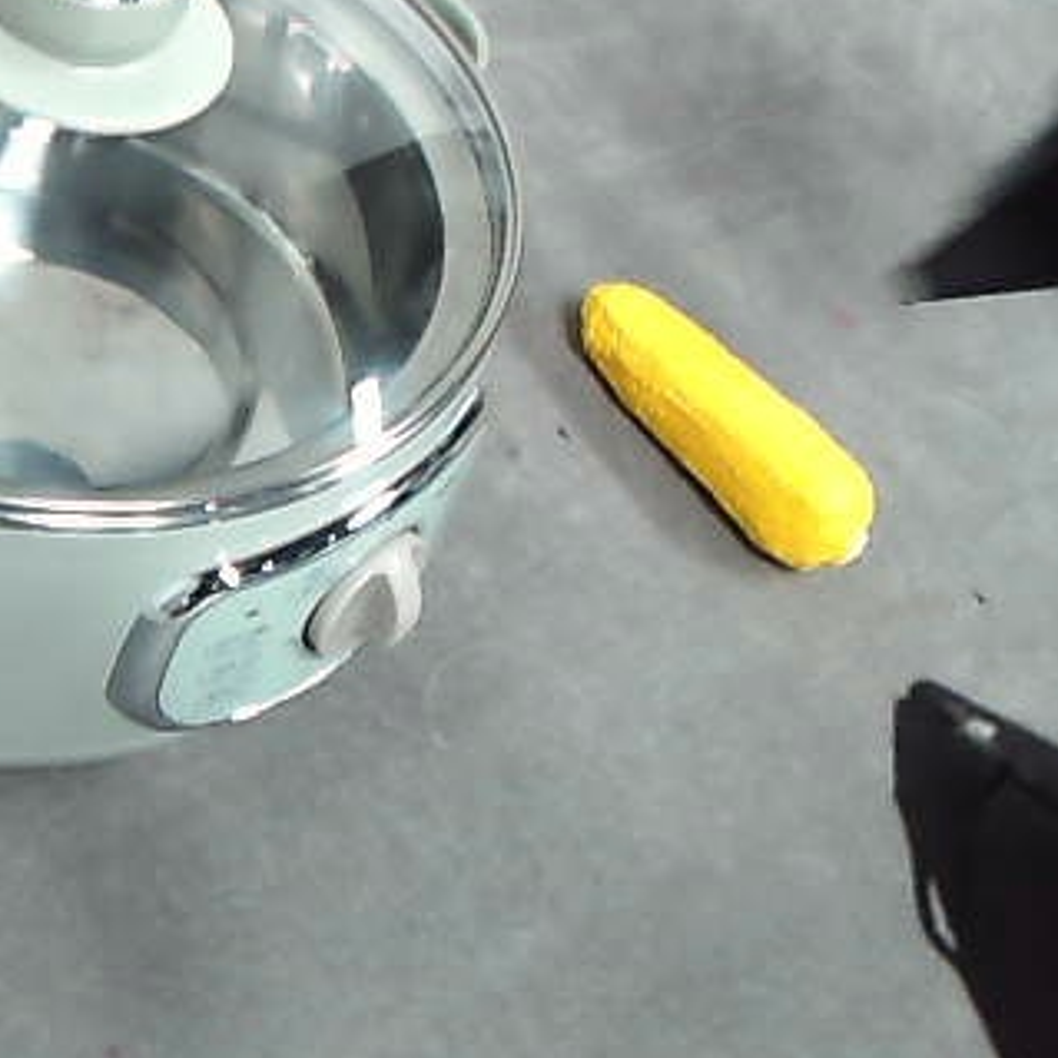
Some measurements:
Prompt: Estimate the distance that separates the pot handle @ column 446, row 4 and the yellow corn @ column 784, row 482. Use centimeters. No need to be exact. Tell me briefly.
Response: Best guess: 20 cm.

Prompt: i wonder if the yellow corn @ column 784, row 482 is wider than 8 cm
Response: No.

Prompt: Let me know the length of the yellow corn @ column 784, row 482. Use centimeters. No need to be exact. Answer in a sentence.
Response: I'd put the yellow corn @ column 784, row 482 at 14 cm.

